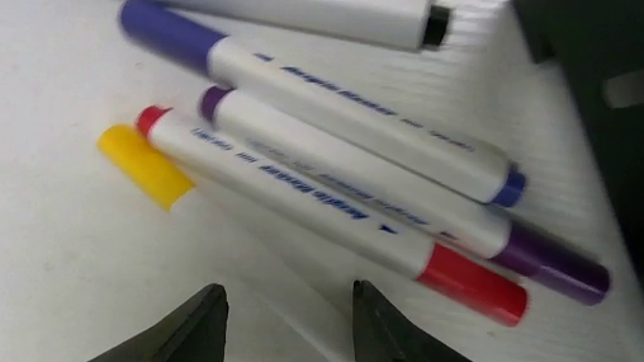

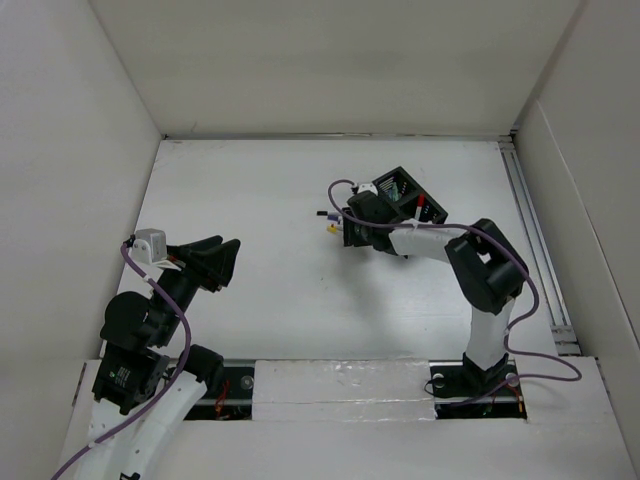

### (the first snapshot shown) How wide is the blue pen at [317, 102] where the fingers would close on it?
1.3 cm

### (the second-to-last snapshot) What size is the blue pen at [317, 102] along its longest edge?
12.0 cm

